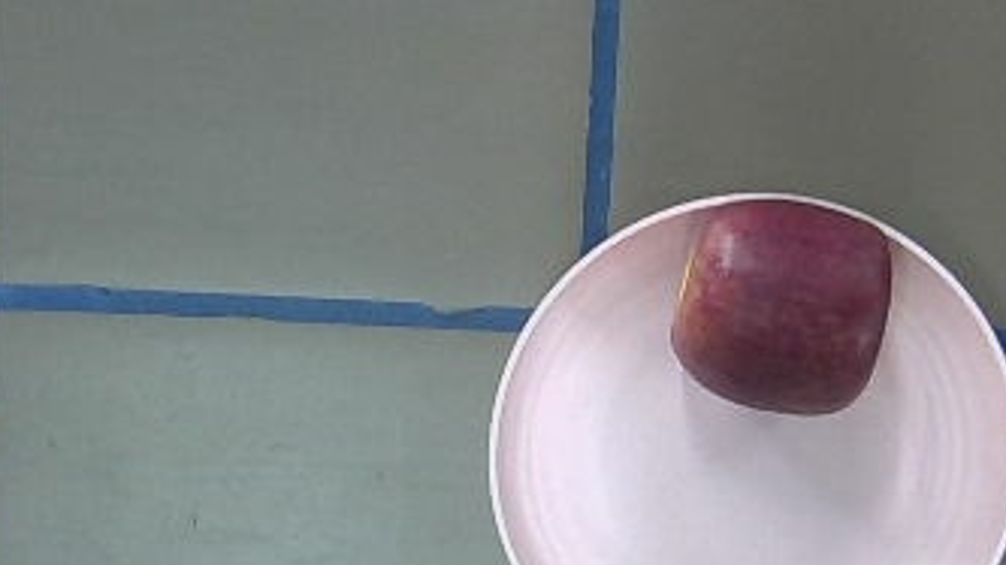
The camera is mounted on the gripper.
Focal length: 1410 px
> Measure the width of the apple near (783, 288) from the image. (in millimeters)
69 mm.
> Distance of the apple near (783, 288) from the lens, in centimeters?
47 cm.
